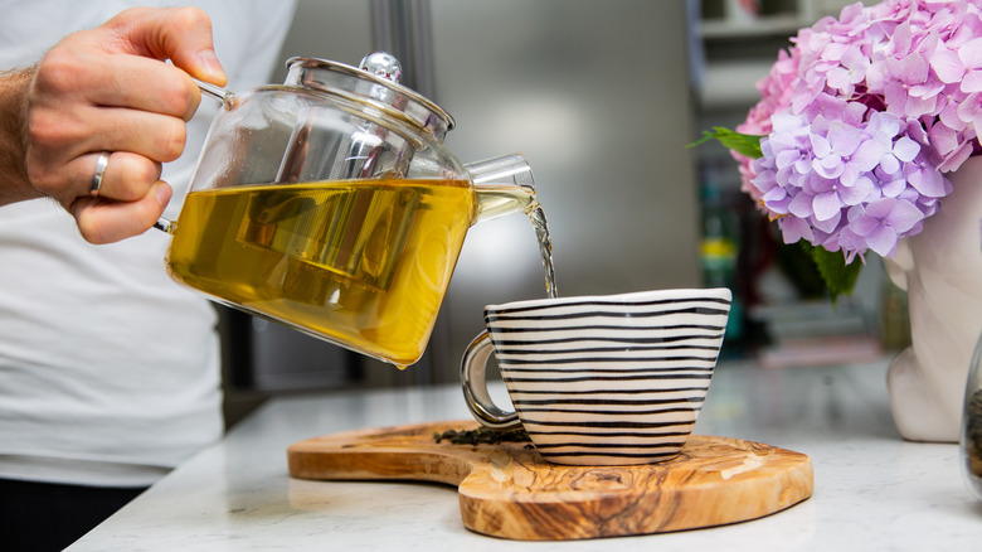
Guess the length of the striped ceramic cup at pixel (599, 372).
A: 6.6 cm
B: 3.6 cm
C: 12.1 cm
C: 12.1 cm
Guess the length of the teapot lid.
A: 8.1 cm
B: 4.3 cm
A: 8.1 cm
I'd like to know the width of the glass teapot.
A: 10.1 cm
B: 6.0 cm
C: 17.2 cm
D: 29.1 cm
C: 17.2 cm
Estimate depth: the teapot lid.
A: 31.1 cm
B: 15.9 cm
C: 60.9 cm
D: 119.2 cm
C: 60.9 cm
